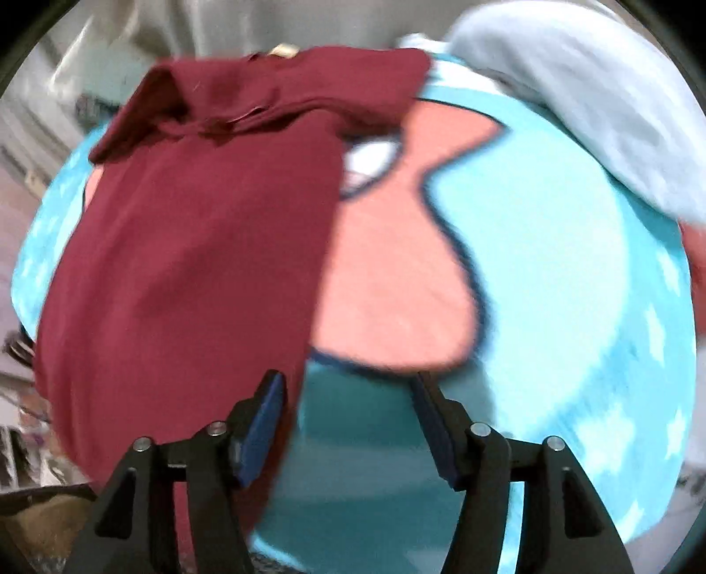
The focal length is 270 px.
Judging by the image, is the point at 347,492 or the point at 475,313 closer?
the point at 347,492

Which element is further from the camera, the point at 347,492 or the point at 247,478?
the point at 347,492

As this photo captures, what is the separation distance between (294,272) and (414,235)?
6.8cm

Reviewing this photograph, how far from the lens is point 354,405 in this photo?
119mm

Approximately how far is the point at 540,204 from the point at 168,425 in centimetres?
26.8

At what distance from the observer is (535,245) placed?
0.133m

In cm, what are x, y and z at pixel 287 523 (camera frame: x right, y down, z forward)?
(-3.2, 11.1, 10.1)

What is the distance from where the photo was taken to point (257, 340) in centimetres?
13.0

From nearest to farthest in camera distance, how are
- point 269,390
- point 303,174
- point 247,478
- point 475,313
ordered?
1. point 247,478
2. point 269,390
3. point 475,313
4. point 303,174

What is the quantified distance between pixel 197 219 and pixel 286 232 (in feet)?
0.233

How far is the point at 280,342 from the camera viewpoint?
130 mm

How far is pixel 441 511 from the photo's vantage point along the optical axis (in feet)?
0.311

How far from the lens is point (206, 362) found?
0.420ft

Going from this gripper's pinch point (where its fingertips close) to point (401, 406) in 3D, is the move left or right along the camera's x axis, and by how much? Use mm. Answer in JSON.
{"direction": "right", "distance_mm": 23}

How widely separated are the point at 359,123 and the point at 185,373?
0.654 ft

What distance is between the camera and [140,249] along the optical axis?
6.36 inches

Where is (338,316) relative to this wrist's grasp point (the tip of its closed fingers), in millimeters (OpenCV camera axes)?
(-7, -30, 4)

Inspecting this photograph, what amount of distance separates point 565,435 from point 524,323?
0.224ft

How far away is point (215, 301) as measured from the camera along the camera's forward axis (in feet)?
0.451

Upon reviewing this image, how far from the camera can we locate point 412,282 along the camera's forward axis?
0.442 feet

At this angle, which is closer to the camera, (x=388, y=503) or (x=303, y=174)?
(x=388, y=503)

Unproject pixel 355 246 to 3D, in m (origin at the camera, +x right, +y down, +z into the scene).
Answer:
(0.003, -0.030, 0.144)

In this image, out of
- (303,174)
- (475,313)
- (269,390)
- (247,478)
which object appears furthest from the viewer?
(303,174)

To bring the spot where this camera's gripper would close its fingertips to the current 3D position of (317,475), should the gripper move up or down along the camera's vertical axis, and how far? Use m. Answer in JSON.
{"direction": "down", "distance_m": 0.045}

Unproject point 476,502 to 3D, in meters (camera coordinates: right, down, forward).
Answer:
(0.030, 0.047, 0.046)

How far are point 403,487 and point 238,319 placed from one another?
117 mm

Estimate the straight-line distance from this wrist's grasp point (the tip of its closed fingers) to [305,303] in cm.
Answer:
4.3
